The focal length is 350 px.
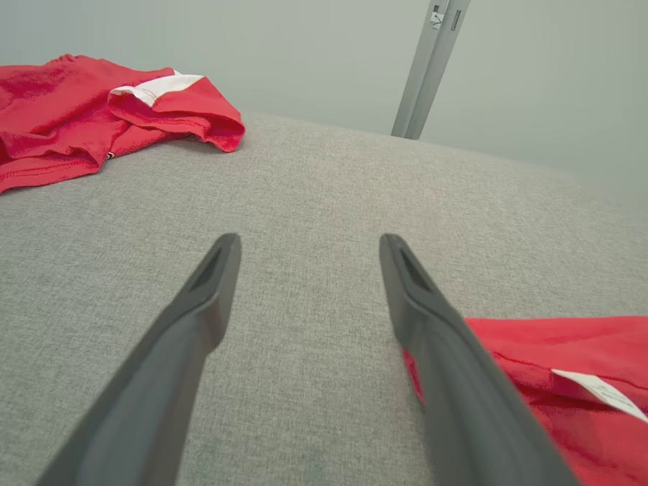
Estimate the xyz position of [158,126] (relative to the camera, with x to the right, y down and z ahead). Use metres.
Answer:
(-0.159, -0.112, 0.321)

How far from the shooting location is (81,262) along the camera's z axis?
0.21 m

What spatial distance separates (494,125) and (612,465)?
74.6 centimetres

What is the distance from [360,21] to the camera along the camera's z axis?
64.1 cm

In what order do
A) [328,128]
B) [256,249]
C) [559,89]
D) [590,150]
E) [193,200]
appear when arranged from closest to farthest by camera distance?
[256,249] < [193,200] < [328,128] < [559,89] < [590,150]

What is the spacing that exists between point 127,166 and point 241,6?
504mm

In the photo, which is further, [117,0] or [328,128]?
[117,0]

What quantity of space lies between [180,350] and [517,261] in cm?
27.5

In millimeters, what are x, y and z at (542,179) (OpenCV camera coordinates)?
(255, -75, 421)

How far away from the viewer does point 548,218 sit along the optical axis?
33.9cm

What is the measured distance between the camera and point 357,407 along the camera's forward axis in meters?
0.18

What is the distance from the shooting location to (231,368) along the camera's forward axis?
0.18 meters

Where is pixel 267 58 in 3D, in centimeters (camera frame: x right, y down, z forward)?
(-11.3, -37.3, 68.1)

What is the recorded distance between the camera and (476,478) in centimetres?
5.5

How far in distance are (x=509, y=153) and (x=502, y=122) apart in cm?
8.3

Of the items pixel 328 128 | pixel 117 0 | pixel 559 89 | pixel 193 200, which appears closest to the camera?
pixel 193 200

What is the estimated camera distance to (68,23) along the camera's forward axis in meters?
0.64

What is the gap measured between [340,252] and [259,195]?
86 mm

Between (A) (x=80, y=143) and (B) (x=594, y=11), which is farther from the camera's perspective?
(B) (x=594, y=11)

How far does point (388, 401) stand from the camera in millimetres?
185

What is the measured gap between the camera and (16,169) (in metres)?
0.25

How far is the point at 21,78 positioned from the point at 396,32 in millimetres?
606
